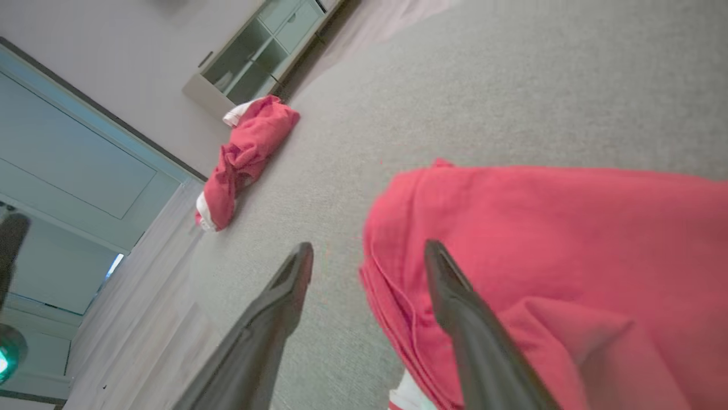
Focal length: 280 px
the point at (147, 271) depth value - 198 cm.
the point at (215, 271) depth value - 38 cm.
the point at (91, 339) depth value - 206 cm.
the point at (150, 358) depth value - 129 cm.
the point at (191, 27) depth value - 180 cm.
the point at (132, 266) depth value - 236 cm.
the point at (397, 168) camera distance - 21 cm.
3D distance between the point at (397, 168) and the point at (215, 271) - 30 cm.
